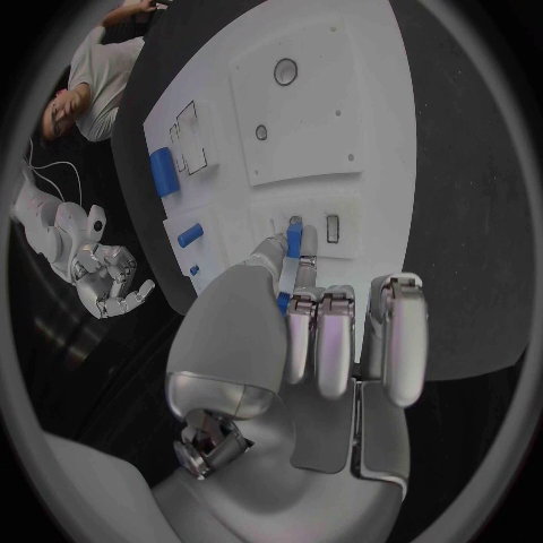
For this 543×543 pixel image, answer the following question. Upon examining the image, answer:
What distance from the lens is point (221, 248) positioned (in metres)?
0.23

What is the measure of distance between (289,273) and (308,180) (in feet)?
0.32

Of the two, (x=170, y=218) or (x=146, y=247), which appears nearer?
(x=170, y=218)

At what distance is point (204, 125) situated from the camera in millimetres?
134

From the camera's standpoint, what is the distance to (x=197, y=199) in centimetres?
20.9

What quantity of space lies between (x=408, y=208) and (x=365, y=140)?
0.06 metres

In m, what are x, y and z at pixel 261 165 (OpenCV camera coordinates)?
(-0.012, -0.086, 0.140)

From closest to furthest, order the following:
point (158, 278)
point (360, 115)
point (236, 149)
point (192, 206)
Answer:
point (360, 115) → point (236, 149) → point (192, 206) → point (158, 278)

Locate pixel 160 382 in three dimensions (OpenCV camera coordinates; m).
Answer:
(-0.712, 0.551, 0.712)

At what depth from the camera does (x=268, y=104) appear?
10.8 centimetres

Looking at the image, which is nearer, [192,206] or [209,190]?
[209,190]

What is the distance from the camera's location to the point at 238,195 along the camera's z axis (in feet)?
0.58

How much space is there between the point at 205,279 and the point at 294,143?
241 mm

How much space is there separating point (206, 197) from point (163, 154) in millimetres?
95

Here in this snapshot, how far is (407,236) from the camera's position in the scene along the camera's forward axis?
114 millimetres

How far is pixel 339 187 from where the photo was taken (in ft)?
0.41

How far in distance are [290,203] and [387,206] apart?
9.4cm

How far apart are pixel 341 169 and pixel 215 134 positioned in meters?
0.14

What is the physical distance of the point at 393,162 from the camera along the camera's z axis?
0.09 meters

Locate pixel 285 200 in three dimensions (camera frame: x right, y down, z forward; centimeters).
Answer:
(1.2, -5.8, 14.9)

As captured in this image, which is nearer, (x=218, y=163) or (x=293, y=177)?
(x=293, y=177)

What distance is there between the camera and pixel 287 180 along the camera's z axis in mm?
144

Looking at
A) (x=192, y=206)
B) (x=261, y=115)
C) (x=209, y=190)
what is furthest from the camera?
(x=192, y=206)
